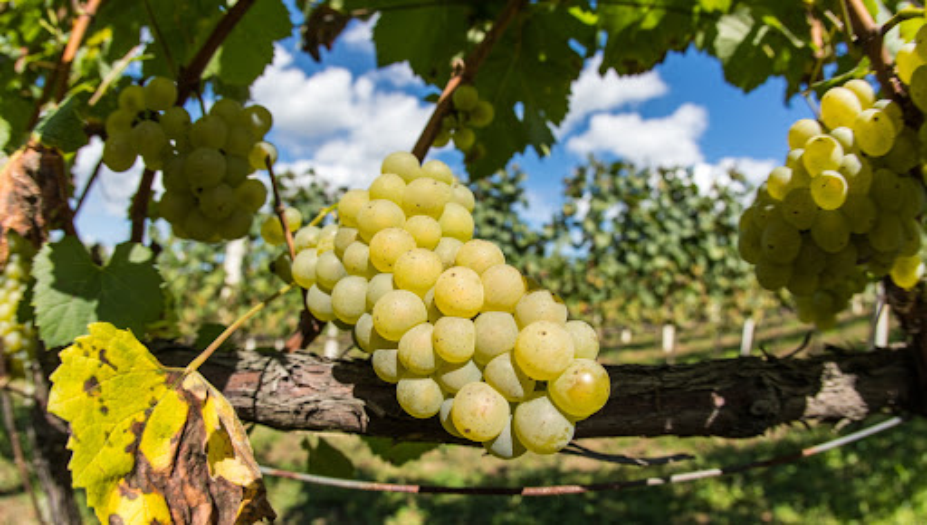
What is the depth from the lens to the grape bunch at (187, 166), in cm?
26.5
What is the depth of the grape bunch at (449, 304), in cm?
18.6
